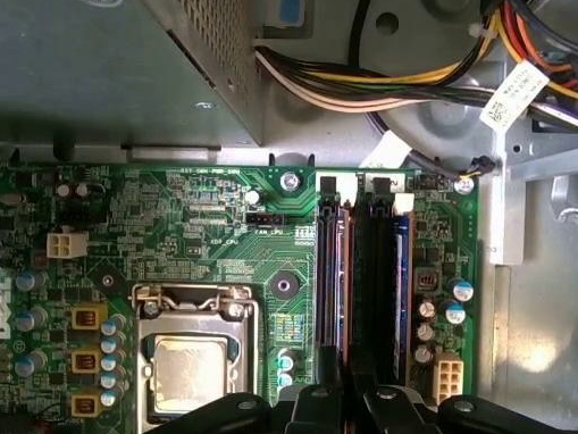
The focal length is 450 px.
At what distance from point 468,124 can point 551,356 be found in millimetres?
113

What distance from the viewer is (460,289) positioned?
17.7 centimetres

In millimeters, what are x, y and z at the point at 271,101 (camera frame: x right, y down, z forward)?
(-7, -50, 198)

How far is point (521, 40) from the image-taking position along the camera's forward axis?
0.150 m

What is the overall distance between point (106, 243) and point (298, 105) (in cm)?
10.2

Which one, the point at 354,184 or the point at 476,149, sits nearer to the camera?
the point at 354,184

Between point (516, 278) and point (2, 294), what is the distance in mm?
227

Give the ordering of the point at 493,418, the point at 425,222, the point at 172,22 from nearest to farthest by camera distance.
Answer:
the point at 172,22
the point at 493,418
the point at 425,222

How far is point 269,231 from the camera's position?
18.9 centimetres

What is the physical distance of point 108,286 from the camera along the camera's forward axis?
19.3cm

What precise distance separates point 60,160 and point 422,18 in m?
0.172

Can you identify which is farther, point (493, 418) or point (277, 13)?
point (277, 13)

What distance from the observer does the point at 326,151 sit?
0.645 feet

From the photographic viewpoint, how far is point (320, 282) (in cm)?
16.6

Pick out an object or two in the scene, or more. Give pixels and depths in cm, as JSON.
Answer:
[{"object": "motherboard", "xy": [195, 233], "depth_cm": 19.1}, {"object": "bare processor socket", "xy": [189, 358], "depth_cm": 18.7}]

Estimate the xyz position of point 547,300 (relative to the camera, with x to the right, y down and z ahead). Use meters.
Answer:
(0.119, 0.038, 0.199)

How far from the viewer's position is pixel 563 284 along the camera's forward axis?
19.8cm

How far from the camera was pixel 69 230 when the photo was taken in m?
0.191
